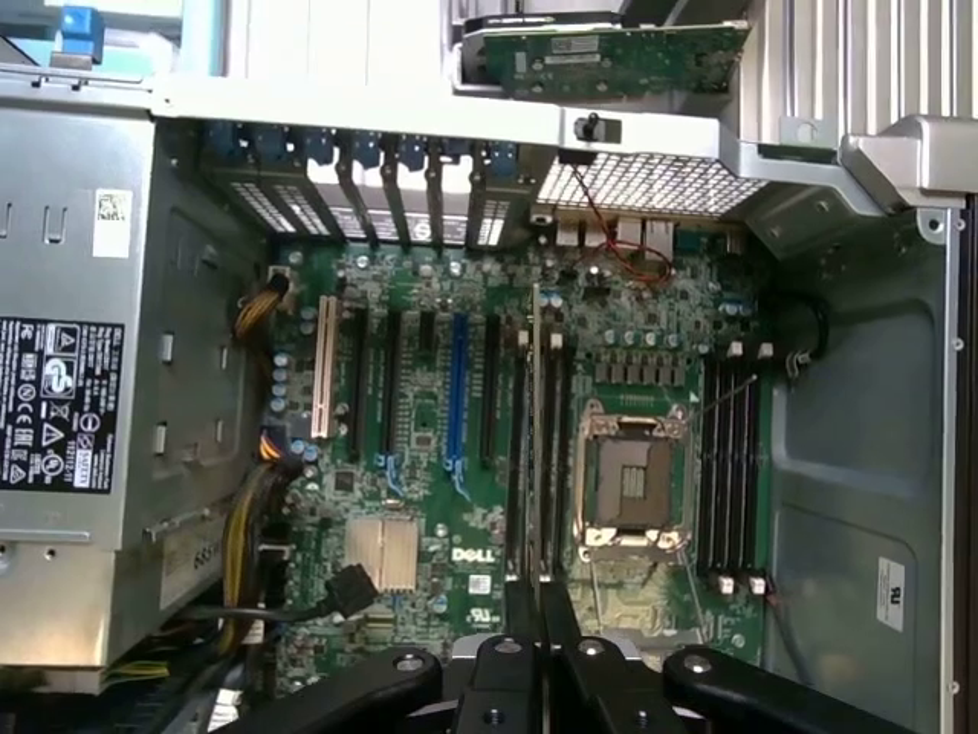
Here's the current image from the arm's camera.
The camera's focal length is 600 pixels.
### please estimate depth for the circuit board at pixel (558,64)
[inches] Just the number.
14.0

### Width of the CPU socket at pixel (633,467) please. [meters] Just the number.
0.077

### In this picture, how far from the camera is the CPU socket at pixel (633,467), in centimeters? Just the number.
38.6

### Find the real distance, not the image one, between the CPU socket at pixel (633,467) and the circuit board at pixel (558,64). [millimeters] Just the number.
251

